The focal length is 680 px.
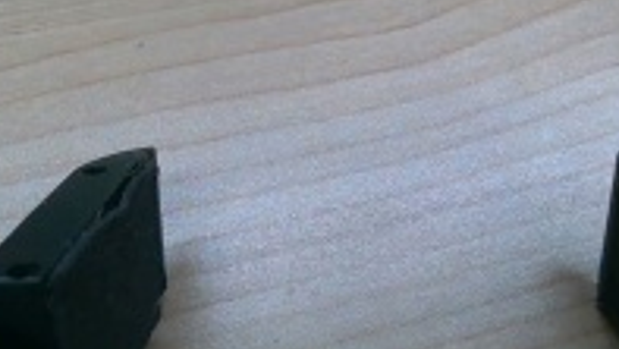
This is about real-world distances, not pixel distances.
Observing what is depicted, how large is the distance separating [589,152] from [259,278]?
6.2 centimetres

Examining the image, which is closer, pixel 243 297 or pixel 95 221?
pixel 95 221

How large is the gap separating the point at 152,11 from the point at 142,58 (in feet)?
0.038

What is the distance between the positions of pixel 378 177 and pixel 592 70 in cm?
4.7

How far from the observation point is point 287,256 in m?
0.112

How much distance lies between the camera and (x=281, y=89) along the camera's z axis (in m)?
0.127

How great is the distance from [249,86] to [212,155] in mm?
16

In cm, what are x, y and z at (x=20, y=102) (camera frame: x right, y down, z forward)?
(-5.3, -1.3, 12.6)

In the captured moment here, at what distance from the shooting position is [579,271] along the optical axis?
0.361 feet

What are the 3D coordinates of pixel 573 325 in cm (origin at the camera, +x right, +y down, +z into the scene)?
(4.1, 2.3, 10.6)

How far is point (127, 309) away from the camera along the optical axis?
0.270 ft

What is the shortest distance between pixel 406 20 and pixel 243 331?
0.068 m

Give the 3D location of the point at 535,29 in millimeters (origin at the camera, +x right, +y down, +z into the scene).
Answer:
(44, -28, 133)

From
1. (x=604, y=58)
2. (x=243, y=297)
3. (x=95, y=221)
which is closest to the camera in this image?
(x=95, y=221)

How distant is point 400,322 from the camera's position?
0.107 meters

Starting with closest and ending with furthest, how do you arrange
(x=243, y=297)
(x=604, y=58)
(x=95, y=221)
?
(x=95, y=221) < (x=243, y=297) < (x=604, y=58)

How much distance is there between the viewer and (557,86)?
12.6cm

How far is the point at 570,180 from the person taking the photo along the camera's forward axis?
0.117 m

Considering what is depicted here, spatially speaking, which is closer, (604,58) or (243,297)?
(243,297)

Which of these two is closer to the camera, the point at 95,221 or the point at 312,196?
the point at 95,221

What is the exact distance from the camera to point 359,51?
0.131 meters

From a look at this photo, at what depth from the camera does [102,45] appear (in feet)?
0.433
